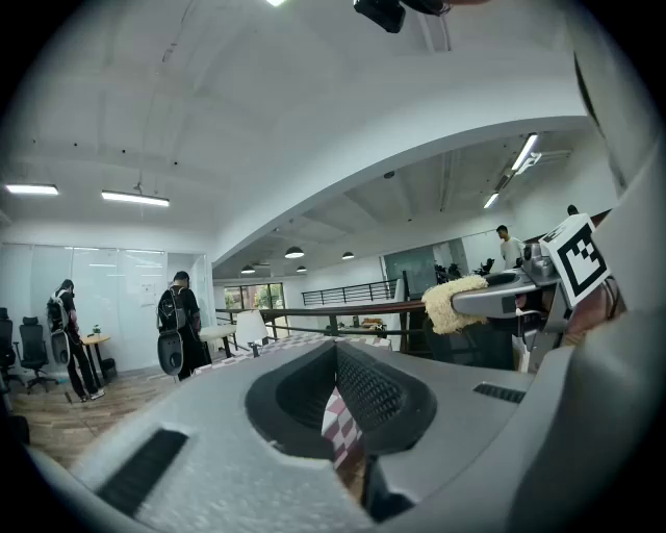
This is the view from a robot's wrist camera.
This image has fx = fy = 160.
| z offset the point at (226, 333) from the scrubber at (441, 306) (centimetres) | 160 |
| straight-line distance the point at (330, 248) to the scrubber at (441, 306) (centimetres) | 732 |
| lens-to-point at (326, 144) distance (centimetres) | 147 |
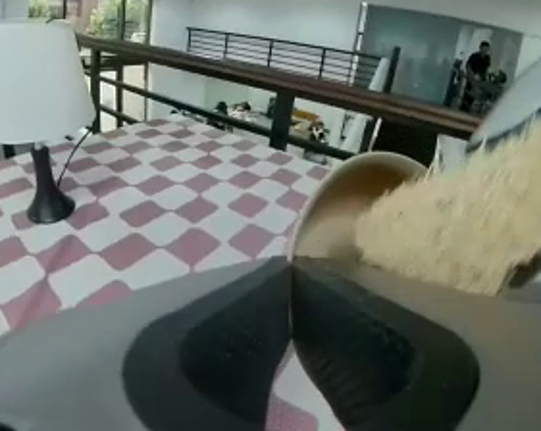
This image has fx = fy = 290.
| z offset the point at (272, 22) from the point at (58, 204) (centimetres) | 500 |
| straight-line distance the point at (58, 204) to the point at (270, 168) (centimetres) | 53 |
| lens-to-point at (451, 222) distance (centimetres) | 8 |
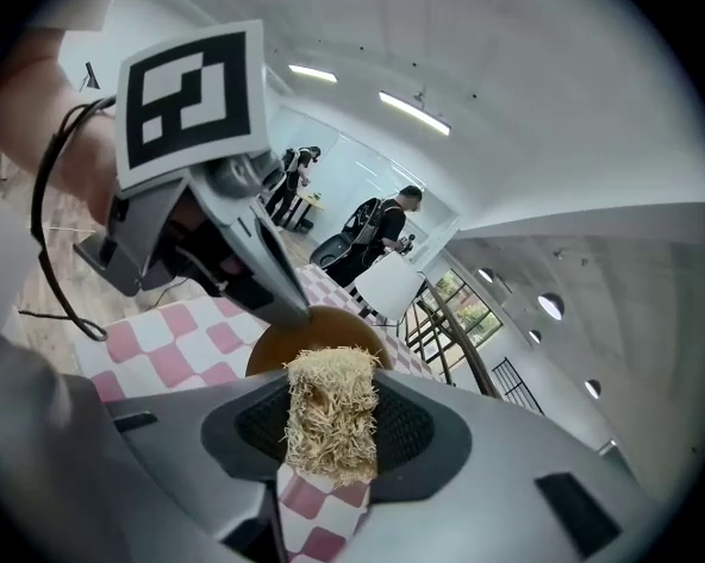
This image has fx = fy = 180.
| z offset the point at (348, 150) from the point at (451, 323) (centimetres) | 186 |
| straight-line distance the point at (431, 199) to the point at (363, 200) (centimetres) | 134 |
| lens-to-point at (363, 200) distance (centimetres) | 346 |
